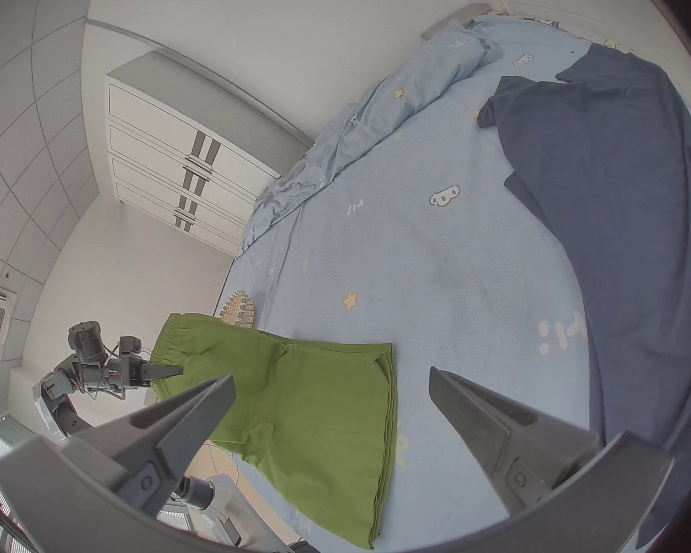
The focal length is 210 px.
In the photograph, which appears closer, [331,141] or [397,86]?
[397,86]

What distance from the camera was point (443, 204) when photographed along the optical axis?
31.2 centimetres

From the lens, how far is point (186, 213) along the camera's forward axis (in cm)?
178.0

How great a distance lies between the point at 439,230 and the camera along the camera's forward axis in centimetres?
30.0

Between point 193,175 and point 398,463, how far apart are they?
2.00m

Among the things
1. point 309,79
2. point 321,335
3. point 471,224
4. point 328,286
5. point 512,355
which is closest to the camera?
point 512,355

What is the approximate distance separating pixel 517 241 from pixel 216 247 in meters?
2.82

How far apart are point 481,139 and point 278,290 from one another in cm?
61.7

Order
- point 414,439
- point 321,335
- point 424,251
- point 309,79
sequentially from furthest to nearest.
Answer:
point 309,79 > point 321,335 > point 424,251 > point 414,439

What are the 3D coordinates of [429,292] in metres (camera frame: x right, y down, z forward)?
(0.111, 0.021, 0.274)

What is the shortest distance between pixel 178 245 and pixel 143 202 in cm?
78.4

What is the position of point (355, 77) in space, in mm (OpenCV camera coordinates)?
(97, -1333, 1097)

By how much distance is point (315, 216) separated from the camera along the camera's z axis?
0.65m

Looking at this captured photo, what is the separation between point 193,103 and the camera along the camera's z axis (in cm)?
94.2

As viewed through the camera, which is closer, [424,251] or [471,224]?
[471,224]

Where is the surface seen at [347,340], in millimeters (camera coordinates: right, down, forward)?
(4, 105, 343)

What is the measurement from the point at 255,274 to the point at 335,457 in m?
0.80

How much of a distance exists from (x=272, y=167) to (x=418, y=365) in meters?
1.49

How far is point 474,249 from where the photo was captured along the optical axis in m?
0.25

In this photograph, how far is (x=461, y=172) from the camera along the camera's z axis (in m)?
0.30

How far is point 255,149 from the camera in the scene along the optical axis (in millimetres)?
1239

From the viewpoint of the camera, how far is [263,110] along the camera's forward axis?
4.339 ft

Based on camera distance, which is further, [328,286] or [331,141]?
[331,141]
